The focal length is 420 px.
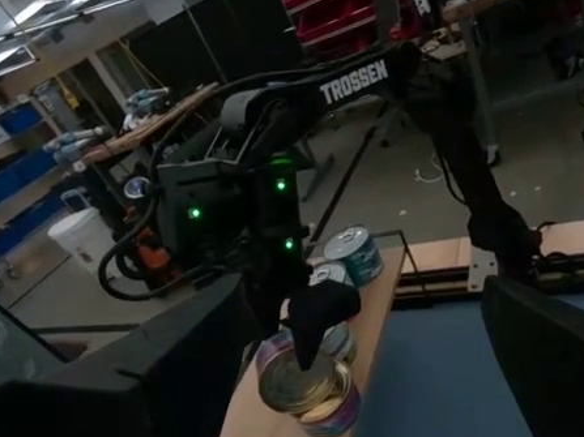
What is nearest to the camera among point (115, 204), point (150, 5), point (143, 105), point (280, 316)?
point (280, 316)

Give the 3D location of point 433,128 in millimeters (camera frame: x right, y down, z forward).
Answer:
(185, -118, 538)

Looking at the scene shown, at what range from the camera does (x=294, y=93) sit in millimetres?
389

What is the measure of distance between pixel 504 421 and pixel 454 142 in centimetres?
37.9

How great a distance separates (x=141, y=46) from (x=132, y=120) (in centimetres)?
182.4

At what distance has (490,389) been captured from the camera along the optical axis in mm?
577

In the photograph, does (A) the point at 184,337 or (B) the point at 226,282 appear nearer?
(A) the point at 184,337

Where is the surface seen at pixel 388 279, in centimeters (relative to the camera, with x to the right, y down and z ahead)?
(15.2, 9.6, 65.0)

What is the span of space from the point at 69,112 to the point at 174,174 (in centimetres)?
570.4

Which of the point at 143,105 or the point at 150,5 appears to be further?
the point at 150,5

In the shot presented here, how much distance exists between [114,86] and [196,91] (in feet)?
5.781

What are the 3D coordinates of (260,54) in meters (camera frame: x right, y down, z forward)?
(-0.323, -1.746, 4.544)

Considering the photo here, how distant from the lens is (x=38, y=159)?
538.2 cm

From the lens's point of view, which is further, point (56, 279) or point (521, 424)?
point (56, 279)

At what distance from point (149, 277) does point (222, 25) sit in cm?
297.1

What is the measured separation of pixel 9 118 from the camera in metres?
5.388

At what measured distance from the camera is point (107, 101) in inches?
214.97

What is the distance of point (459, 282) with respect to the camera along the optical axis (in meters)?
0.753

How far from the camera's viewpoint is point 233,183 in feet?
1.230

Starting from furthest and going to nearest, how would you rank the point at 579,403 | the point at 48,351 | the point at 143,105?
the point at 143,105
the point at 48,351
the point at 579,403

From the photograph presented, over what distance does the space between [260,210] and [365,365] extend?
26.9 centimetres

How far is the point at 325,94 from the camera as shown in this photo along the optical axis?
1.356 ft

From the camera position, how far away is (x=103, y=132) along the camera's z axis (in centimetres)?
380.1
